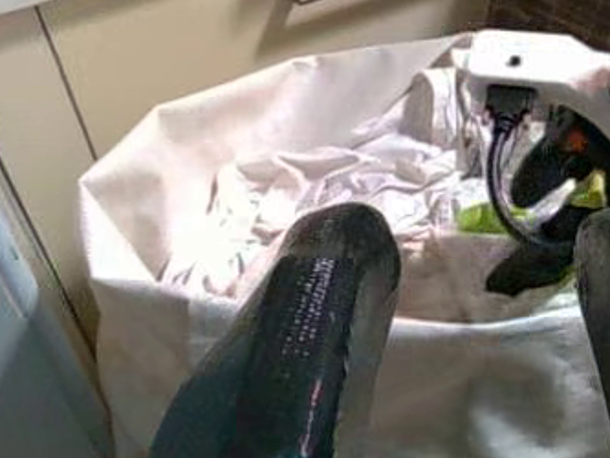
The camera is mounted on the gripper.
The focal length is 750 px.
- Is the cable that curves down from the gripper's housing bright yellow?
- No, it's black.
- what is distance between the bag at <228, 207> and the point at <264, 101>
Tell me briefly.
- It's about 98 mm.
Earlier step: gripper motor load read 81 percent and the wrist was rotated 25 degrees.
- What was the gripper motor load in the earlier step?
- The gripper motor load was 81 percent.
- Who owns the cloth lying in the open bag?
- The photo can't show who owns the cloth.
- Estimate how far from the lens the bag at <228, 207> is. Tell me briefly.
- It's about 475 mm away.
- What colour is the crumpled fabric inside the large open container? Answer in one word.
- White
